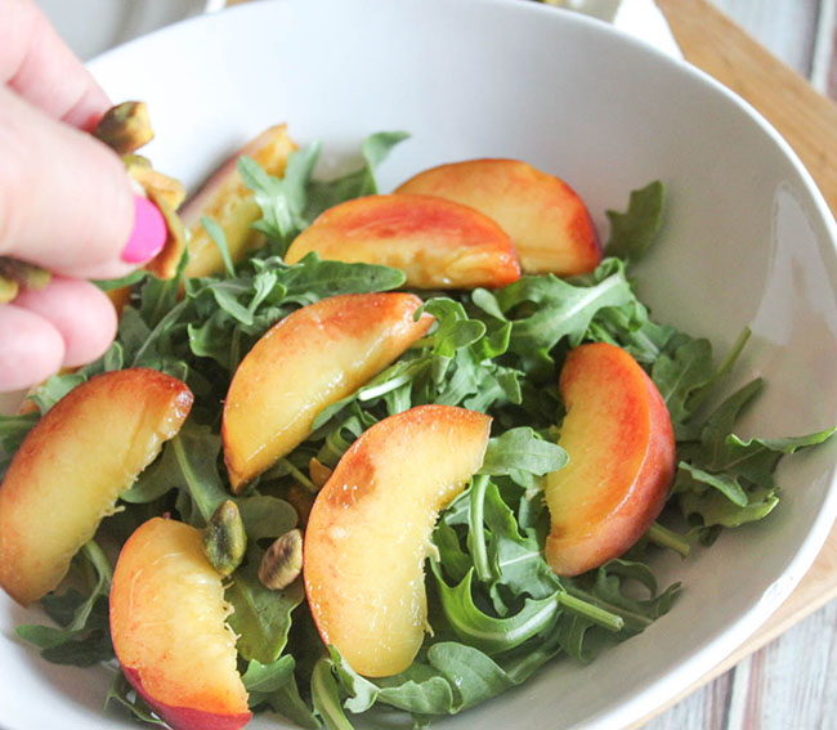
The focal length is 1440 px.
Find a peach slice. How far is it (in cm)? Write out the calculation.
Position in the image: (385, 532)
Opposite edges: (344, 655), (432, 406)
Size in pixels = sqrt((432 - 344)^2 + (655 - 406)^2) = 264 px
True size: about 6.4 cm
Depth = focal length * true size / size in pixels = 1440 * 6.4 / 264 = 34.9 cm
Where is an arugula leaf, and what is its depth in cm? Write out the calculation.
Position in the image: (556, 312)
Opposite edges: (511, 331), (627, 281)
Size in pixels = sqrt((627 - 511)^2 + (331 - 281)^2) = 126 px
True size: about 3.5 cm
Depth = focal length * true size / size in pixels = 1440 * 3.5 / 126 = 40.0 cm
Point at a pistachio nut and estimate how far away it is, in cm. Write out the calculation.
Position in the image: (171, 243)
Opposite edges: (162, 197), (169, 278)
Size in pixels = sqrt((169 - 162)^2 + (278 - 197)^2) = 81 px
True size: about 1.6 cm
Depth = focal length * true size / size in pixels = 1440 * 1.6 / 81 = 28.4 cm
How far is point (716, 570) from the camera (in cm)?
35.6
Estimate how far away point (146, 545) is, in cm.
35.1
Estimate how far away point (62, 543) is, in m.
0.365
